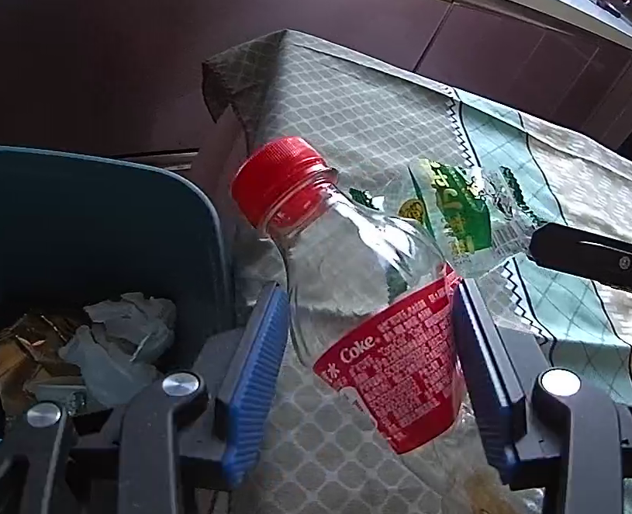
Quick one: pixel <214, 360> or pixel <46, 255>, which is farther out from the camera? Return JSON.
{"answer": "pixel <46, 255>"}

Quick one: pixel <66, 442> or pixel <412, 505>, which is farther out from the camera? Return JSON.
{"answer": "pixel <412, 505>"}

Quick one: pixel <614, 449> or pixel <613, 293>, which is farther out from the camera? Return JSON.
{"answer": "pixel <613, 293>"}

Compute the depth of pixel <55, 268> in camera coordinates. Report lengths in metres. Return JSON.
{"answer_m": 0.328}

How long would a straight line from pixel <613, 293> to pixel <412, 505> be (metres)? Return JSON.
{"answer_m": 0.253}

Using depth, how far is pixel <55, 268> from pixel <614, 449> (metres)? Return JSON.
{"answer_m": 0.362}

